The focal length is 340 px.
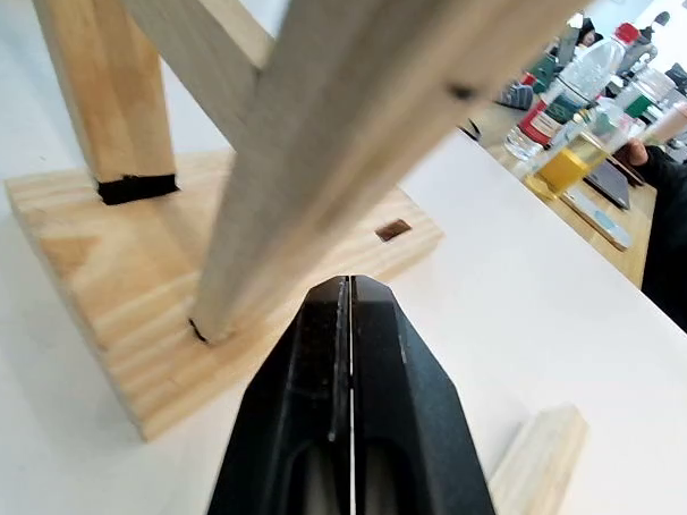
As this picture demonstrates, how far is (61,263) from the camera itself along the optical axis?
154 mm

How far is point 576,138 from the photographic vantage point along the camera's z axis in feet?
1.635

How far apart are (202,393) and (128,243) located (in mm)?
82

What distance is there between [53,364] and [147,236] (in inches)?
2.70

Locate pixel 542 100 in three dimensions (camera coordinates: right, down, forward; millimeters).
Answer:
(317, -249, 558)

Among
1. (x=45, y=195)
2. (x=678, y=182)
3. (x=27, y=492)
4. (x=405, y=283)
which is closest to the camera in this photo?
(x=27, y=492)

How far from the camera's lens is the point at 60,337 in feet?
0.506

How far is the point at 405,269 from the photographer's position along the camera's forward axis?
26.8 cm

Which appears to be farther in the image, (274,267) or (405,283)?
(405,283)

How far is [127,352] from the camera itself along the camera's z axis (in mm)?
143

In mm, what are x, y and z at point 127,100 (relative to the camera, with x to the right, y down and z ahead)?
(-89, -64, 146)

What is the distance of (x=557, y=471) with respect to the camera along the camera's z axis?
18.2 centimetres

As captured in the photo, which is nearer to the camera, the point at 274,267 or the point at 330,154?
the point at 330,154

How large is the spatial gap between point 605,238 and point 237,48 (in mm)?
640

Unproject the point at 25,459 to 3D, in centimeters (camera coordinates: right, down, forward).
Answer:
(-11.8, 7.5, 12.5)

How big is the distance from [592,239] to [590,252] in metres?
0.089

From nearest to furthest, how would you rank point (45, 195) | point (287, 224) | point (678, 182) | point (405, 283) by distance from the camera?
1. point (287, 224)
2. point (45, 195)
3. point (405, 283)
4. point (678, 182)

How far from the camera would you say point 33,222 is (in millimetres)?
161

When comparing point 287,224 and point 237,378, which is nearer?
point 287,224

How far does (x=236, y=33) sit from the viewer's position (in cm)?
7.2

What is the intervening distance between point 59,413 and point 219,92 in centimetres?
14.4

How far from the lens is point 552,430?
20.4 cm

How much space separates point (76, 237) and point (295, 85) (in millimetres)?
156
